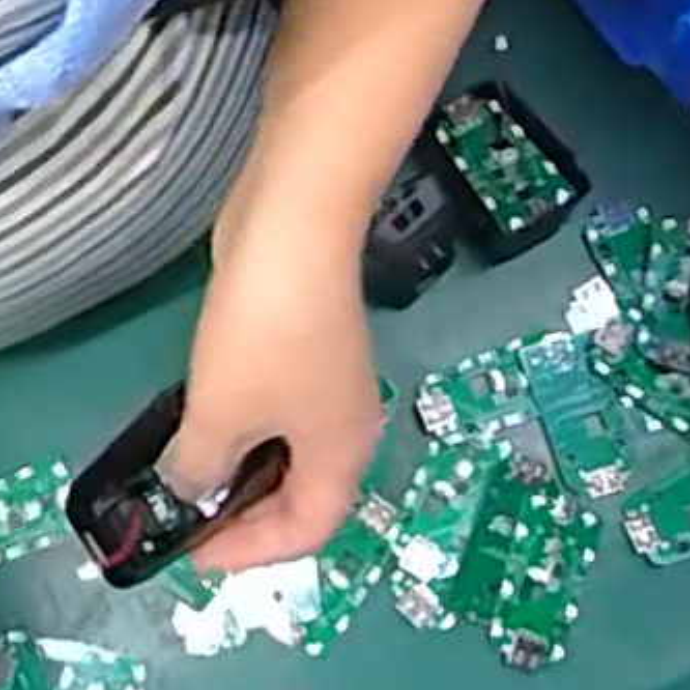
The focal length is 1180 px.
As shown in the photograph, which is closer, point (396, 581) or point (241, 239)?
point (241, 239)

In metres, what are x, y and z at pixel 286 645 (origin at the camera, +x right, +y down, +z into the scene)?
(-0.023, 0.114, 0.466)

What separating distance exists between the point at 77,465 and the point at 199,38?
203mm

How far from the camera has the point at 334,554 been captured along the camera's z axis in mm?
472

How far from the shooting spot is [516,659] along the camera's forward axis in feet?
1.534

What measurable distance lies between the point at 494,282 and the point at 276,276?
18.6 cm

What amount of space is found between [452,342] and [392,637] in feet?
0.384

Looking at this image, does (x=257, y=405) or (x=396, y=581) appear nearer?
(x=257, y=405)

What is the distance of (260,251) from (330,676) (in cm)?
20.9

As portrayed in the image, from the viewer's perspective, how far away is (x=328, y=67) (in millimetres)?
310

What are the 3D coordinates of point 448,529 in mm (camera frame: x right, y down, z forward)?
(40, 71, 470)

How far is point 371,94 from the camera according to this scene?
1.024ft

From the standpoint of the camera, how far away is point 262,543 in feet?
1.297

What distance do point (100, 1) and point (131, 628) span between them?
304 mm

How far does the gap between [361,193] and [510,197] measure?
0.488ft

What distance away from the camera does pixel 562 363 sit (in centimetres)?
48.0

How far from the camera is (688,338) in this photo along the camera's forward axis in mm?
476

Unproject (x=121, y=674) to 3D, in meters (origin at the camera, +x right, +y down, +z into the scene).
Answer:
(-0.086, 0.125, 0.465)

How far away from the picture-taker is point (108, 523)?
40.0 centimetres

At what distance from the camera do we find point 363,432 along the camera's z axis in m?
0.360

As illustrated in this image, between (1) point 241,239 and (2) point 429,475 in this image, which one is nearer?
(1) point 241,239
